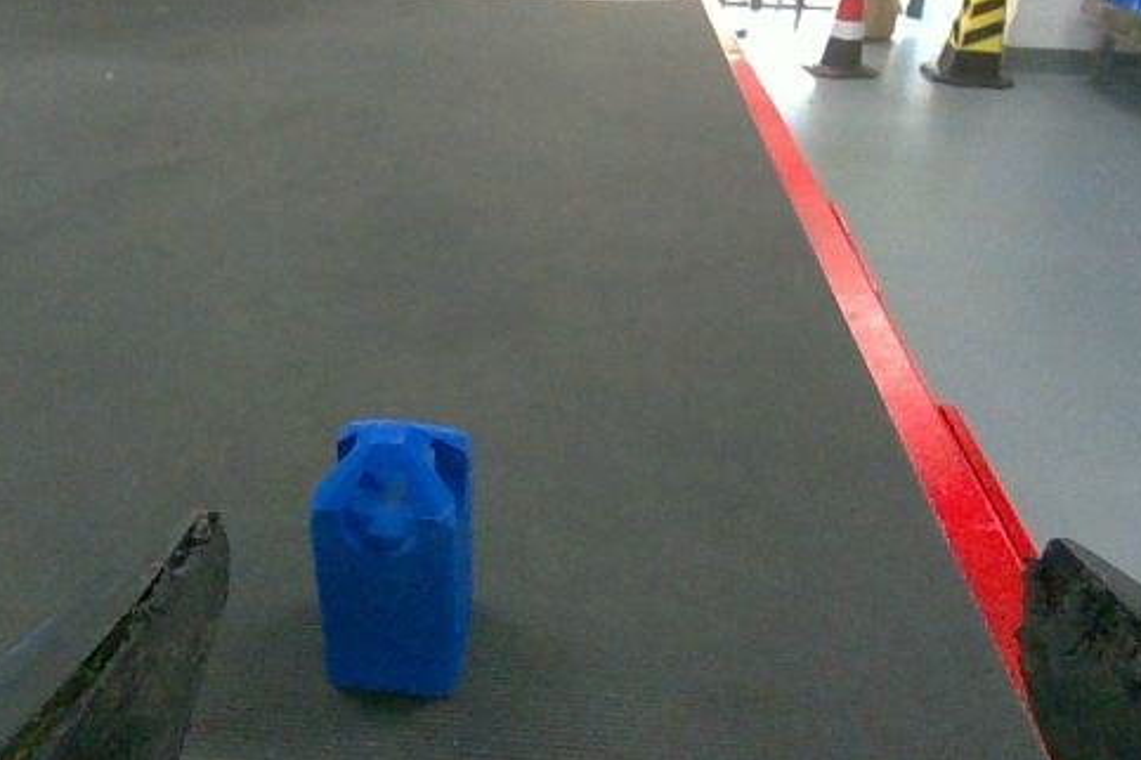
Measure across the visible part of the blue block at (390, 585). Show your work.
True span ≈ 9.3 cm
Endpoints: (390, 421), (390, 690)
Apparent span = 690 - 421 = 269 px
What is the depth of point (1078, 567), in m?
0.090
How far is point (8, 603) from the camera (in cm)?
35.5
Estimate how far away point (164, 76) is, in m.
0.982
